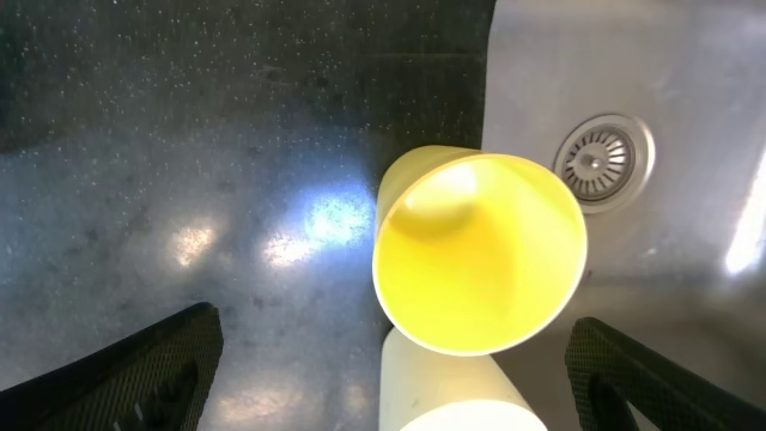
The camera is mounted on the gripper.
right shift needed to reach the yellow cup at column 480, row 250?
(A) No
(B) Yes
(B)
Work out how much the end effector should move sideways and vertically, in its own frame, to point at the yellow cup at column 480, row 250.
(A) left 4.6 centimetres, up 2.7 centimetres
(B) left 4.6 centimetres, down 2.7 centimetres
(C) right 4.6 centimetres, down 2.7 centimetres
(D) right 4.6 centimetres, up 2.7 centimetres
(C)
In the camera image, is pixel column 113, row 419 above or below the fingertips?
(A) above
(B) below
(B)
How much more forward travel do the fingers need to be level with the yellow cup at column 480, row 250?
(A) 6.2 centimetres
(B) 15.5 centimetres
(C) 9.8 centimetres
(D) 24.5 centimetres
(C)
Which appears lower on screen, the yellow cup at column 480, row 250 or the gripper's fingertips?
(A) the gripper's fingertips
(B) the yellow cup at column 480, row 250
(A)
